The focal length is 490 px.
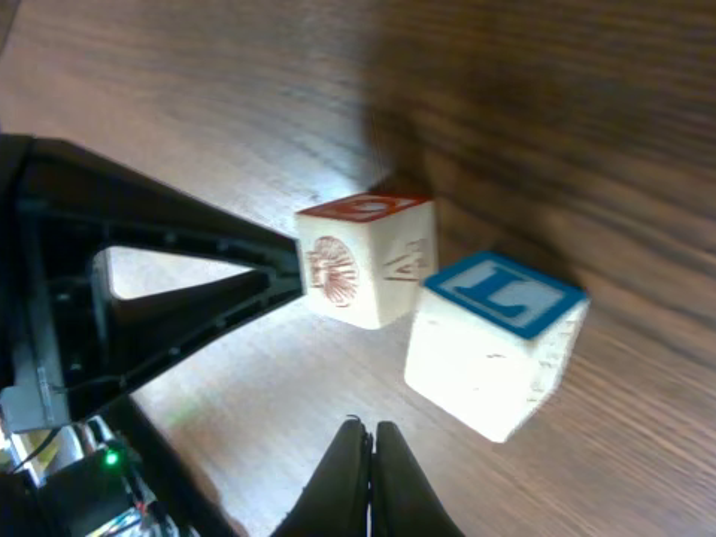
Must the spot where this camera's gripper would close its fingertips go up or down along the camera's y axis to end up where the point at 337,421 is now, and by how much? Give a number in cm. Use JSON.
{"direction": "down", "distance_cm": 3.4}

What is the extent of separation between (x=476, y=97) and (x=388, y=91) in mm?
30

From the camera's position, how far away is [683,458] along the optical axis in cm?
11.3

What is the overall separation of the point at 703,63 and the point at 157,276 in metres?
0.308

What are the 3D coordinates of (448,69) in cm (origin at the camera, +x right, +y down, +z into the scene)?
(2.4, -5.2, 12.6)

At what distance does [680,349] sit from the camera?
106mm

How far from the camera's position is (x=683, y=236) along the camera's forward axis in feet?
0.324

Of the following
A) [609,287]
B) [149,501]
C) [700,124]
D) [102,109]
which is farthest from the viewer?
[149,501]

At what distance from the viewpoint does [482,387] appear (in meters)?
0.110

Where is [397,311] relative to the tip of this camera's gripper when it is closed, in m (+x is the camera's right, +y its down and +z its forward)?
(0.010, -0.023, 0.042)

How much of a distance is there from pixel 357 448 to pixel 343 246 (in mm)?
63

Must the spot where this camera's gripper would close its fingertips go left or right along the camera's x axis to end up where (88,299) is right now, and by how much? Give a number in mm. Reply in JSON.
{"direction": "left", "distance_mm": 69}

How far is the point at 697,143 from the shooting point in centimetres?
9.2

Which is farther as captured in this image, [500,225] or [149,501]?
[149,501]

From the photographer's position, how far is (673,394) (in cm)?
11.0

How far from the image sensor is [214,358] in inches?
11.68

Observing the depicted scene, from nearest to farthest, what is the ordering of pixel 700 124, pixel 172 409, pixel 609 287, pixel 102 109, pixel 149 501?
pixel 700 124, pixel 609 287, pixel 102 109, pixel 172 409, pixel 149 501

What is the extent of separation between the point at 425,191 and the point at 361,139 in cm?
2.9

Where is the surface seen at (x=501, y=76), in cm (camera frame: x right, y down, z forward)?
(3.5, -4.6, 11.6)

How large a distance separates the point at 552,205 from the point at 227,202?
155 mm

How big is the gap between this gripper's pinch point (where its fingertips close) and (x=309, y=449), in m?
0.163

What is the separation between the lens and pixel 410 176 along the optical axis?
14.5 cm

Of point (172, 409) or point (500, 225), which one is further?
point (172, 409)

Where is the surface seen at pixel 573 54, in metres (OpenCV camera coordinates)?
(0.047, -0.046, 0.103)

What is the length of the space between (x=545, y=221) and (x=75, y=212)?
0.361 ft

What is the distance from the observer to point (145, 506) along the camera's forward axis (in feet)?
1.397

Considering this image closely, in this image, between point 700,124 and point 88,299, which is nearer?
point 700,124
